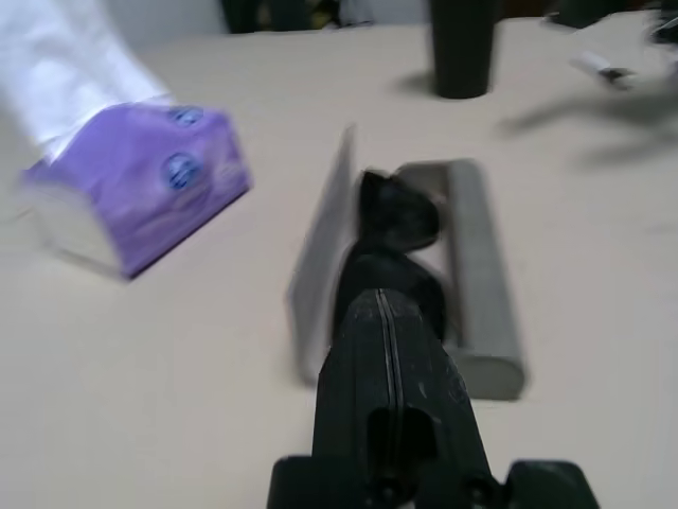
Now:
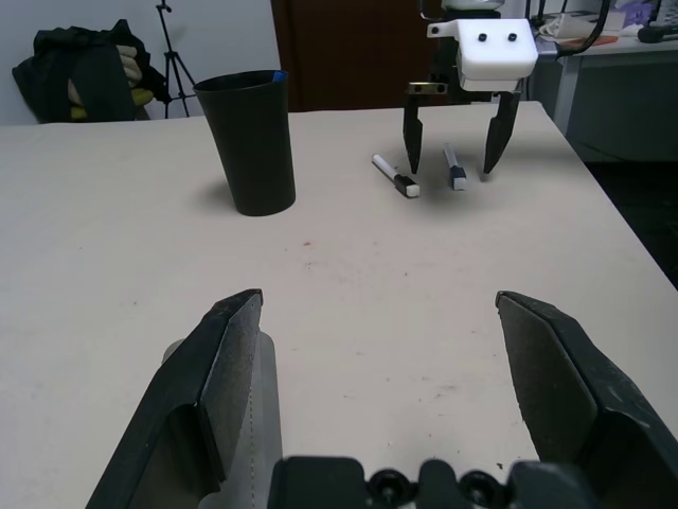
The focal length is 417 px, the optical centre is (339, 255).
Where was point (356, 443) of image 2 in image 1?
[558, 251]
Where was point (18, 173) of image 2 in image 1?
[239, 67]
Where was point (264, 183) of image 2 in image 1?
[468, 65]
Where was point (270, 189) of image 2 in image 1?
[473, 72]
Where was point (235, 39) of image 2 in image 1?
out of view
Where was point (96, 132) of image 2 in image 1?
[295, 38]
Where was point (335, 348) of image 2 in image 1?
[536, 191]
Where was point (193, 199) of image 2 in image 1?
[391, 86]
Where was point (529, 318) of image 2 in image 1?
on the gripper
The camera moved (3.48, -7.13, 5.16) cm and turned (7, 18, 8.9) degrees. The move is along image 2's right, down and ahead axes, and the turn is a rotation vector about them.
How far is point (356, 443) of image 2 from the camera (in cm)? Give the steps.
Match in image 1: (558, 251)
Lens distortion: small
Corrected for the turn = (558, 251) rotated by (-7, -18, -8.9) degrees = (412, 279)
Shift in y = 279 − 443 = -164 px
Pixels from centre = 279 − 255 = 24 px
Depth = (focal length × move down − pixels from centre × move ahead) / shift = (417 × (-7.13) − 24 × 5.16) / (-164) = (-2973.21 − 123.84) / (-164) = -3097.05 / (-164) = 18.9 cm
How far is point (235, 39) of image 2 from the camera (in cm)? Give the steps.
Match in image 1: out of view, so can't triangulate
Depth ≈ 209.5 cm
